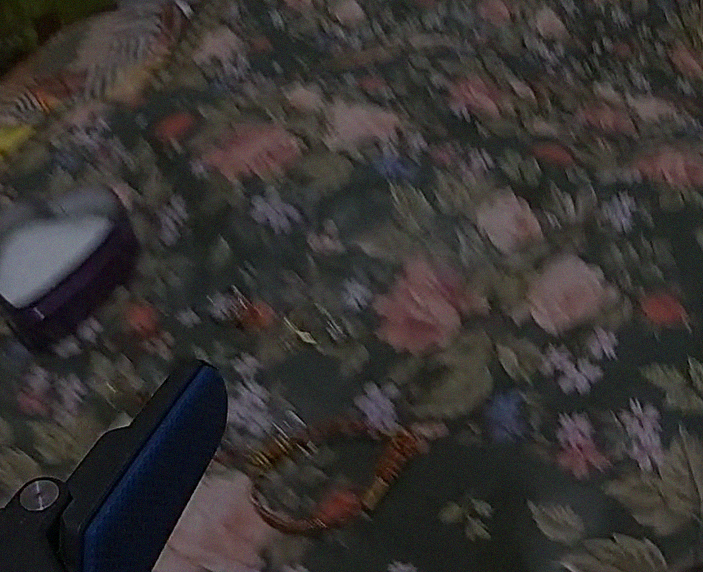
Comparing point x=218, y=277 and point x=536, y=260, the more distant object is point x=218, y=277.
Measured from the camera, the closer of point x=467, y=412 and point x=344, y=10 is point x=467, y=412.
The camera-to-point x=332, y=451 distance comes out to 243 mm.
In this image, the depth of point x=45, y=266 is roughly 301 mm.
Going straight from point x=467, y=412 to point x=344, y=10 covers 612 mm.
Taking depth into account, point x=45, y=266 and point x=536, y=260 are 261 mm apart.
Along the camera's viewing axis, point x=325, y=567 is 199 mm out.
